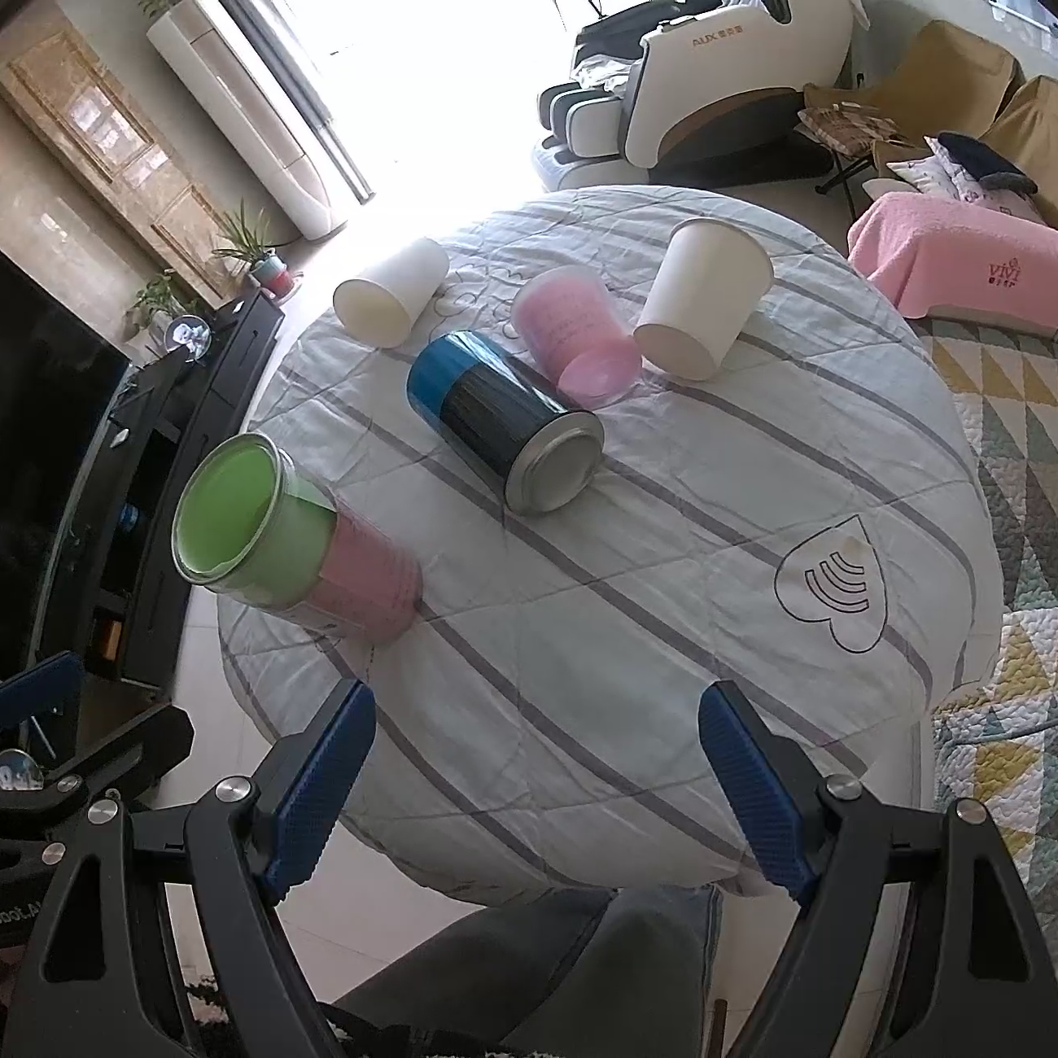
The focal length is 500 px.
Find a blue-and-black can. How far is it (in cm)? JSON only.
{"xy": [527, 439], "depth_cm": 22.6}
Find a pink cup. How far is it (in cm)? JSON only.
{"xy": [568, 321], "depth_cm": 25.8}
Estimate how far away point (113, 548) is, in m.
1.18
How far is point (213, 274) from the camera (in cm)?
159.7
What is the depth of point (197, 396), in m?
1.39
